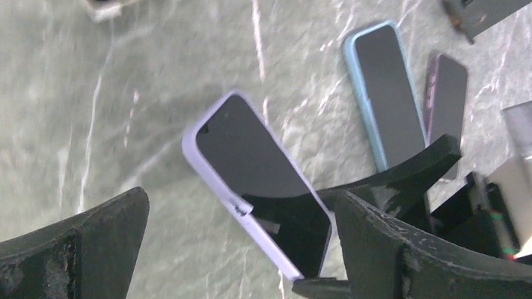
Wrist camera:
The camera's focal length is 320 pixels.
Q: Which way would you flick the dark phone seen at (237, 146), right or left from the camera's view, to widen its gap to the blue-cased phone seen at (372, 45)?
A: left
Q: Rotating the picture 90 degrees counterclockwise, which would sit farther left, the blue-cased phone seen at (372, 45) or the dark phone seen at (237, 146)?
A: the blue-cased phone
